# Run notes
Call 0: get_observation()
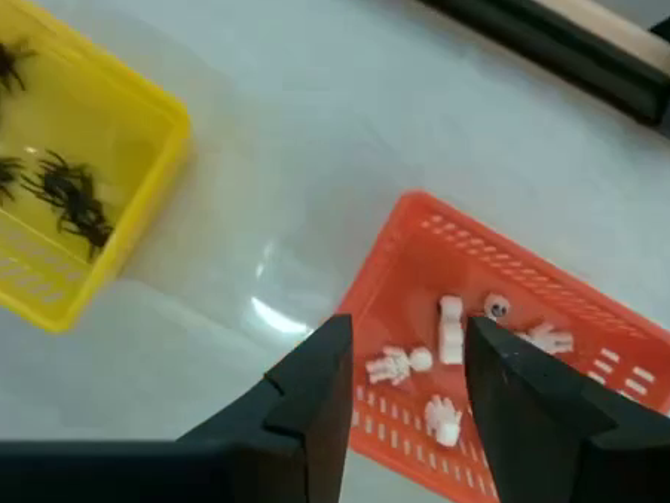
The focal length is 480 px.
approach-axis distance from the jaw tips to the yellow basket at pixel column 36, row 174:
0.150 m
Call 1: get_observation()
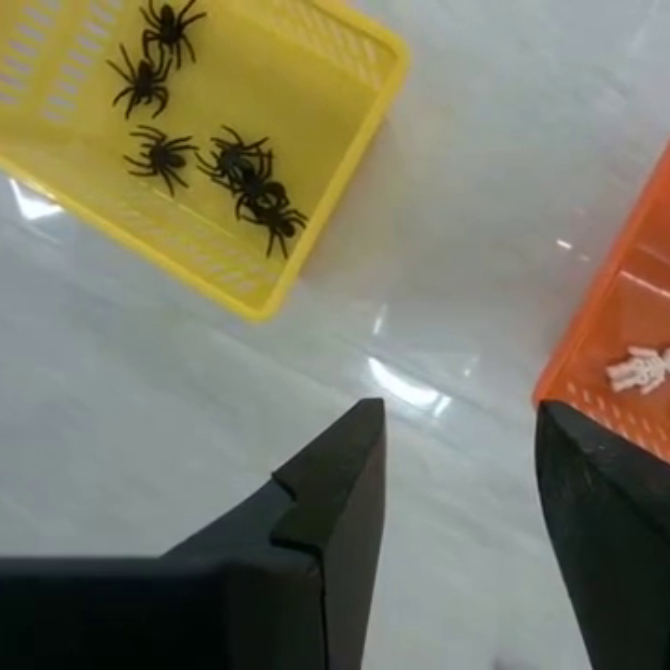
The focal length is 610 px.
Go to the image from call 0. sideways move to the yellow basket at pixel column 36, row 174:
left 0.184 m
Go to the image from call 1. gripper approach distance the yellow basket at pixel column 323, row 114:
0.183 m
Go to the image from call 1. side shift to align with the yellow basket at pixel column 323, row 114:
left 0.051 m
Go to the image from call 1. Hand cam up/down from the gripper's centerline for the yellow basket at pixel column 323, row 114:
up
